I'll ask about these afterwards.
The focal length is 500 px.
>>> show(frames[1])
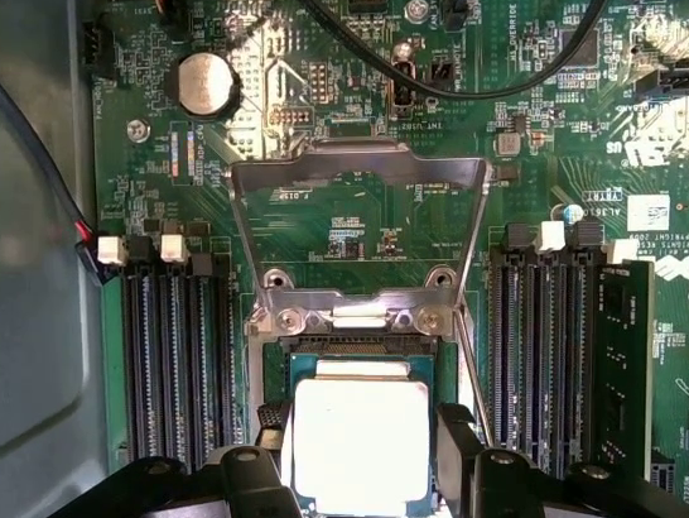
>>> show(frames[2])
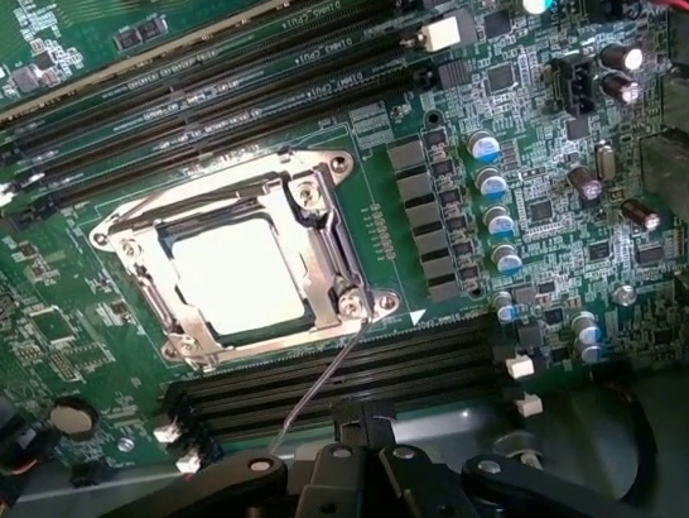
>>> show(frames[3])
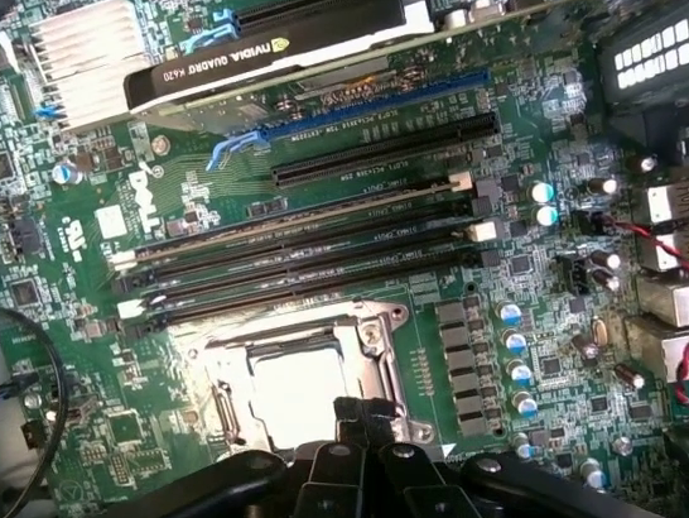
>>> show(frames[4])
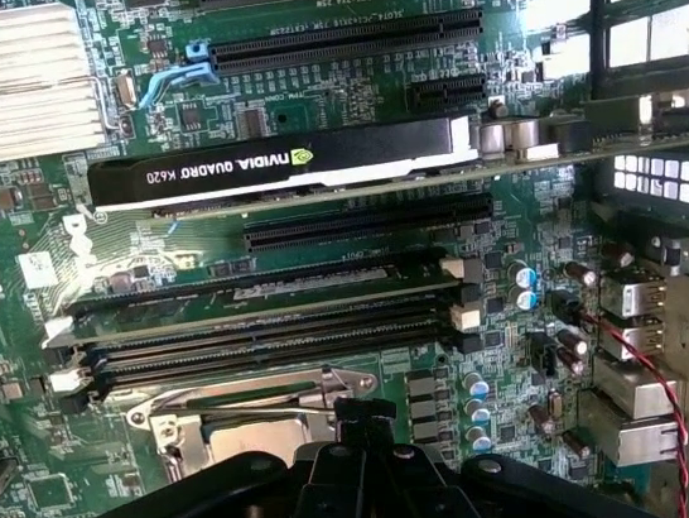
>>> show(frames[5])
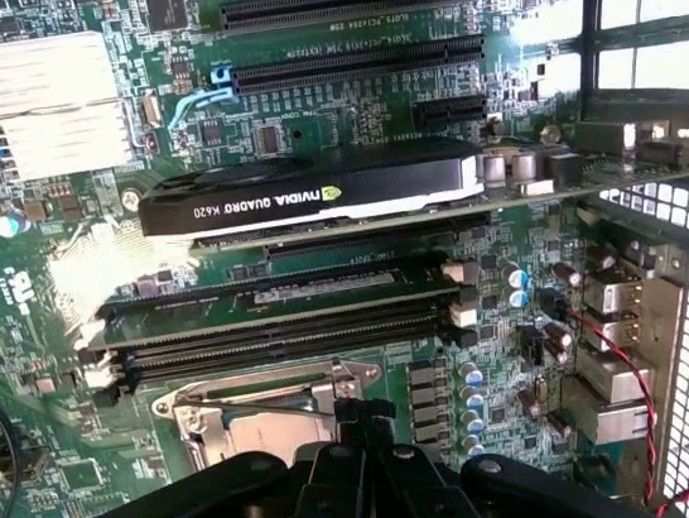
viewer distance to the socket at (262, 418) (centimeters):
21.8
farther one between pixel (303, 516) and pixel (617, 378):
pixel (617, 378)
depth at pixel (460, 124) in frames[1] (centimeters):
16.5
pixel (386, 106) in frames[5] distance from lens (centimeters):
18.9
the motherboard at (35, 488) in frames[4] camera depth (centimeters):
20.4
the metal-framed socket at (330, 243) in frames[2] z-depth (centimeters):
17.1
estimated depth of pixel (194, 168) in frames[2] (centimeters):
16.6
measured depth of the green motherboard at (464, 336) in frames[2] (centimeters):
19.1
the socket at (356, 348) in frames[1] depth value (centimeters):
16.4
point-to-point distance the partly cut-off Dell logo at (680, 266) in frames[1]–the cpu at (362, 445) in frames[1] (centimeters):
11.9
